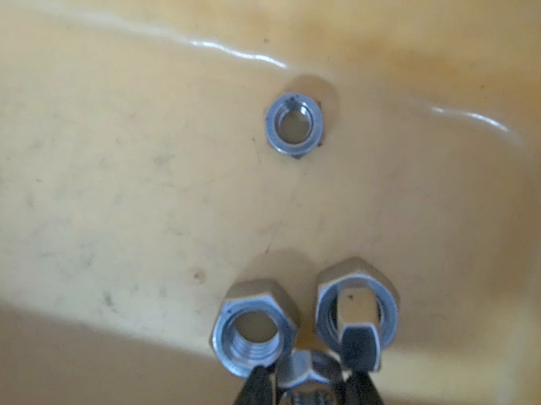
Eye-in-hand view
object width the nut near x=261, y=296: 23 millimeters.
